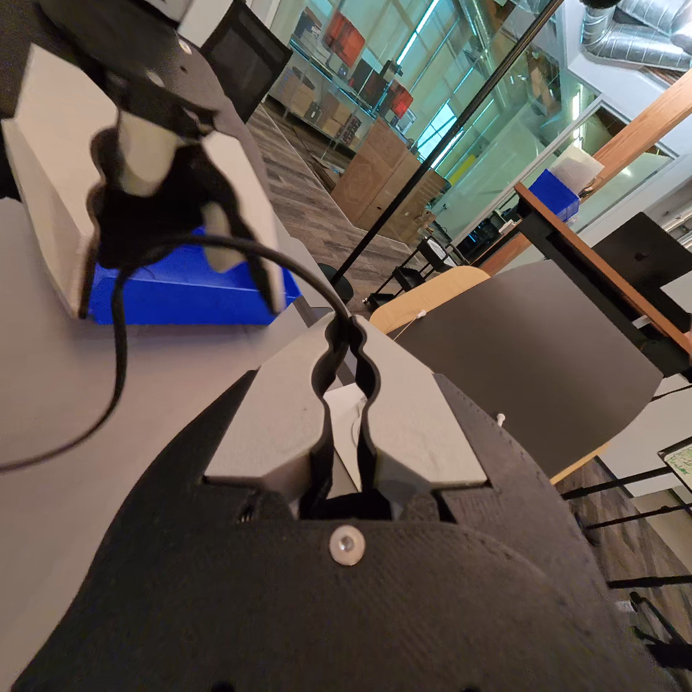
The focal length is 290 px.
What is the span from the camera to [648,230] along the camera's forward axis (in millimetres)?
1249

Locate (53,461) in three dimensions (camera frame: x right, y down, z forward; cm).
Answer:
(-28.2, 11.1, 28.0)

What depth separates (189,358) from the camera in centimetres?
43.1

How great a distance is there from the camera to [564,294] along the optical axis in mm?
544

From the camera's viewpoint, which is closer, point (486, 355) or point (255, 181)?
point (255, 181)

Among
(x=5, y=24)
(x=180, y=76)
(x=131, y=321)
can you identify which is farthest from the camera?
(x=131, y=321)

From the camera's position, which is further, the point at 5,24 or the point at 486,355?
the point at 486,355

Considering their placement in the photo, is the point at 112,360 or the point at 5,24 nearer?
the point at 5,24

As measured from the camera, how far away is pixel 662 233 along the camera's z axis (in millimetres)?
1227

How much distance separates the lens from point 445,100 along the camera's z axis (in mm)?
4917

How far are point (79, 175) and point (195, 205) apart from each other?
0.250 feet

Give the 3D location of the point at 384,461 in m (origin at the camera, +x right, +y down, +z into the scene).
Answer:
(0.009, 0.027, 0.068)

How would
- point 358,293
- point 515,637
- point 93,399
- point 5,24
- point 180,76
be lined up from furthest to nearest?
point 358,293 > point 93,399 > point 180,76 > point 5,24 > point 515,637

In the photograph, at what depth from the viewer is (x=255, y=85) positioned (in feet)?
4.048

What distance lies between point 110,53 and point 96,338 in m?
0.348

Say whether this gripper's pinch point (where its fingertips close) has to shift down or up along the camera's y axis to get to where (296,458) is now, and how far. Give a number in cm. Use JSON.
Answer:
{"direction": "down", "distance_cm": 4.1}

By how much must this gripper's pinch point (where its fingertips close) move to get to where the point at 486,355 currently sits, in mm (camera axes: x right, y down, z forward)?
(217, 30, 298)

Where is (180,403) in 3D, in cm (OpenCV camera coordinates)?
(-21.9, 7.6, 38.4)

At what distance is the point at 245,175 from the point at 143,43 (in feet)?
0.224

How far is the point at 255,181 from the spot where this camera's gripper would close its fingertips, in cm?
9.3

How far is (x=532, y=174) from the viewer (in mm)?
3499

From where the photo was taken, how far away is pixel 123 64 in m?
0.126

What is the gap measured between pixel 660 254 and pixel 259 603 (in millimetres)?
1865

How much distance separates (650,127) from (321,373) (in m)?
2.961

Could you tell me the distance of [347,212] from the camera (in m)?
3.472

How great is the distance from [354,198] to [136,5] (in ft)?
11.825

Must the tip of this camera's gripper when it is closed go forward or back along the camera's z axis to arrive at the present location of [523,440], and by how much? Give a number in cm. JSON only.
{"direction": "forward", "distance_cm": 25.0}
